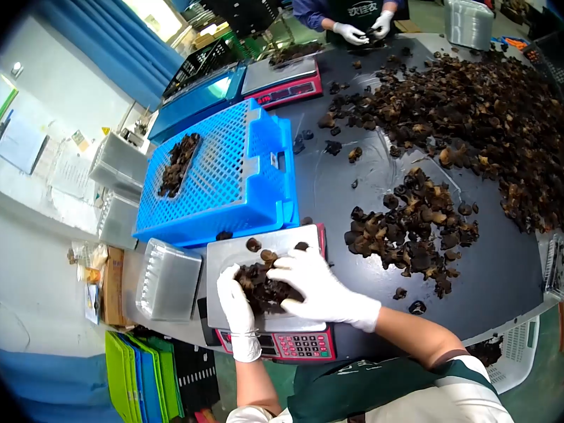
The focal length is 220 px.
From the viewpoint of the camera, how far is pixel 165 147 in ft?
2.278

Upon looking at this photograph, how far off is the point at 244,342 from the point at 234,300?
8.3 cm

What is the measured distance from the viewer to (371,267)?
458 millimetres

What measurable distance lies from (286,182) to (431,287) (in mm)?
462

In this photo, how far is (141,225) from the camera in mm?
602

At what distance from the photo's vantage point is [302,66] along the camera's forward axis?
0.636 metres

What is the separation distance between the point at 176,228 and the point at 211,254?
161mm

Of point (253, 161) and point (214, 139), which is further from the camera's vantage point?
point (214, 139)

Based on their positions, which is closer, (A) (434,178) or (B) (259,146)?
(A) (434,178)

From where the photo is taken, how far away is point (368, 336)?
0.381m

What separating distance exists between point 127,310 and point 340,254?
1073mm

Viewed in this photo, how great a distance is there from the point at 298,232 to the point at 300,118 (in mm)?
445

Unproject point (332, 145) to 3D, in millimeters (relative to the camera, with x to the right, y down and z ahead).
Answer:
(141, -187, 585)

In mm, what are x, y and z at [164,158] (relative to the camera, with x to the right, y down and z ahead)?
(-420, -188, 676)

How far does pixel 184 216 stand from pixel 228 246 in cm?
14.7

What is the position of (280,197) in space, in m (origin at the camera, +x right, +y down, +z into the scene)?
(-0.003, -0.037, 0.562)

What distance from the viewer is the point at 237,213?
51.3 centimetres

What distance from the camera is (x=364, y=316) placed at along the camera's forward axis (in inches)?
11.06

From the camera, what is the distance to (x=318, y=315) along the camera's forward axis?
0.978 ft

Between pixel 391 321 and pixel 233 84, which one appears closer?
pixel 391 321

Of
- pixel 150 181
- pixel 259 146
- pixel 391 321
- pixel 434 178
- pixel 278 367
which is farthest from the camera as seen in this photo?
pixel 278 367

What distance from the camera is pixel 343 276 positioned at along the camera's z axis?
48.5cm

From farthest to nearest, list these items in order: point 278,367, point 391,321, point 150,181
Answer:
point 278,367, point 150,181, point 391,321
